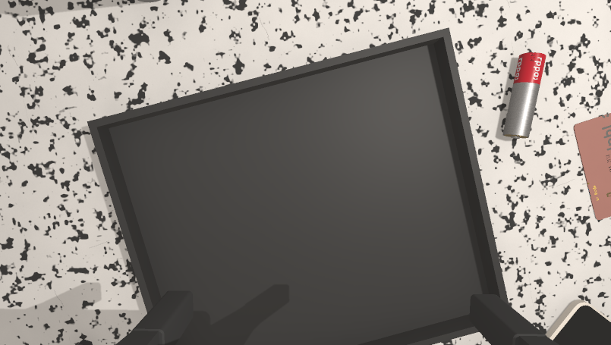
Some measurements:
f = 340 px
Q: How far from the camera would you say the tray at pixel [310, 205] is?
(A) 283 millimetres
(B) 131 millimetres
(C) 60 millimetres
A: A
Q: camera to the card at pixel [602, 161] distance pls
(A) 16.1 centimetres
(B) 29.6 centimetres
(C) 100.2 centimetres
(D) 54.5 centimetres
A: B
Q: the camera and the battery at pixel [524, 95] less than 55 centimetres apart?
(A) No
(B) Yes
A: B
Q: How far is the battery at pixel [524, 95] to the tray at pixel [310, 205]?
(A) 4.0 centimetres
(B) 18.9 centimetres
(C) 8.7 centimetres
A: B
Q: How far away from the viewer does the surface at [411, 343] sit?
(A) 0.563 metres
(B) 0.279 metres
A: B
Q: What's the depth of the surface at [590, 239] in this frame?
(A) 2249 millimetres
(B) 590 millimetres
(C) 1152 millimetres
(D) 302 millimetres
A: D
